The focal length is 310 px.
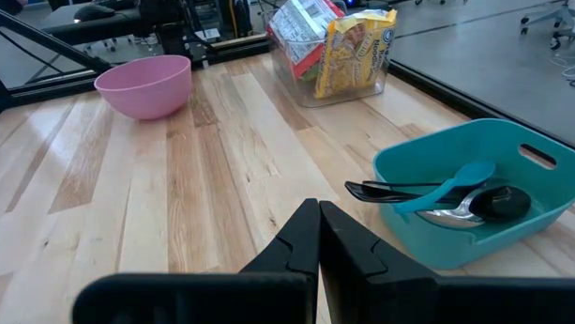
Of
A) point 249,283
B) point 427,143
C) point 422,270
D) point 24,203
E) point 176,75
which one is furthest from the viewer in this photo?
point 176,75

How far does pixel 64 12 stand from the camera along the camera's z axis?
109.0cm

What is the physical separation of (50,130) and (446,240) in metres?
0.615

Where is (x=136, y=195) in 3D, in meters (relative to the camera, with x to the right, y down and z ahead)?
(-0.176, 0.039, 0.356)

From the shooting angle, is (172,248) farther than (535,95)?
No

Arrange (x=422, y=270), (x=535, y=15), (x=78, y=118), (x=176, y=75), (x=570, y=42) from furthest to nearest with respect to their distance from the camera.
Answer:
(x=535, y=15) → (x=570, y=42) → (x=78, y=118) → (x=176, y=75) → (x=422, y=270)

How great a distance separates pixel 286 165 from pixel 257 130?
102 millimetres

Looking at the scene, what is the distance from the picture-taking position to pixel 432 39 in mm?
3179

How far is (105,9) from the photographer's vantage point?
1021 millimetres

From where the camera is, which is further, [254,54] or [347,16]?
[254,54]

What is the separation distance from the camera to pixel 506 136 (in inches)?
11.37

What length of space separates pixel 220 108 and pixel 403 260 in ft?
1.593

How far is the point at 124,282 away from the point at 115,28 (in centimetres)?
120.6

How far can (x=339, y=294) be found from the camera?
0.076m

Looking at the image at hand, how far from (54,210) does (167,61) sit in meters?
0.314

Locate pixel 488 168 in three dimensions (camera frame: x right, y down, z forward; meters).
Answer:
(0.192, 0.006, 0.286)

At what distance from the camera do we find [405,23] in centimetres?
377.5

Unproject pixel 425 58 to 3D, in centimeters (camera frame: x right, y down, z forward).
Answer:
(128.6, -96.2, 280.9)

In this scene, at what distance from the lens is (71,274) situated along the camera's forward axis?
0.904 feet

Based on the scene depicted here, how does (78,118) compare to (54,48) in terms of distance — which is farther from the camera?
(54,48)

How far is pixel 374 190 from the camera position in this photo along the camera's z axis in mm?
206

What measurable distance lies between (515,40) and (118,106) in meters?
3.655

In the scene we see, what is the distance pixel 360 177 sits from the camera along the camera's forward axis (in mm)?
339
